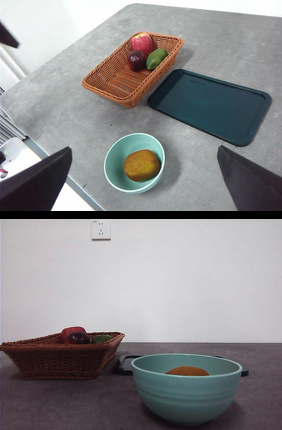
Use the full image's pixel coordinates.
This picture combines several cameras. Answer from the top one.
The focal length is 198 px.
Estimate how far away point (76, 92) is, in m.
0.644
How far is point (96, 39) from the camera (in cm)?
84.5
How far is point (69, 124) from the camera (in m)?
0.555
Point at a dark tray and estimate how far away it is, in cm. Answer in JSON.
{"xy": [211, 105], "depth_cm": 48.4}
